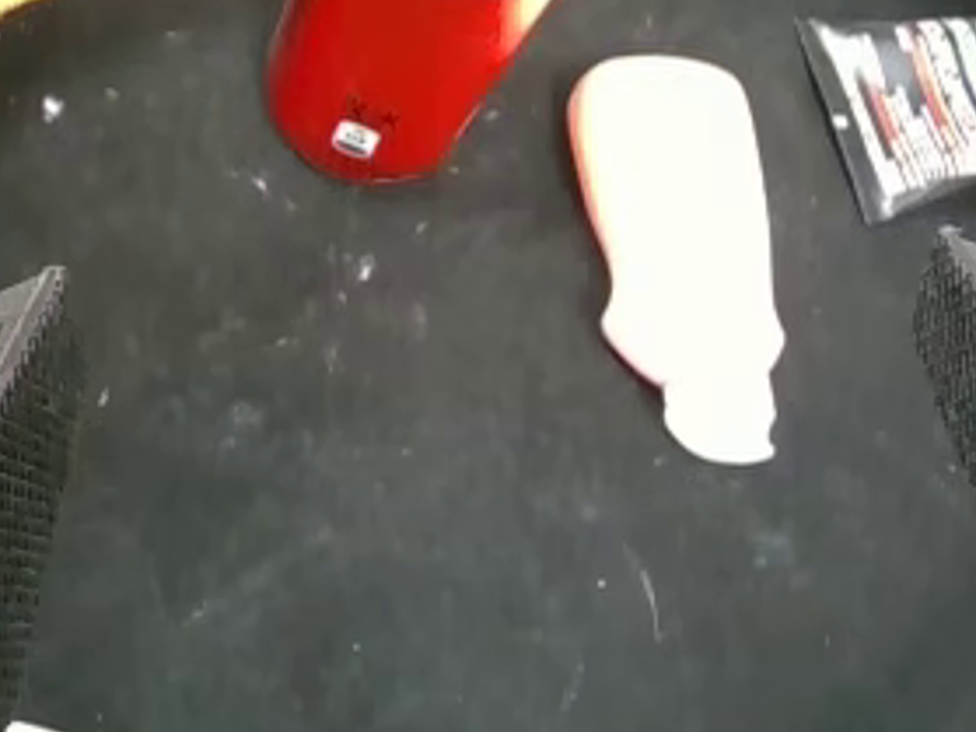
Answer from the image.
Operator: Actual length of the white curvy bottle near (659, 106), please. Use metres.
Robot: 0.117 m.
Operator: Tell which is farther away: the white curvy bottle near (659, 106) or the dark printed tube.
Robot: The dark printed tube.
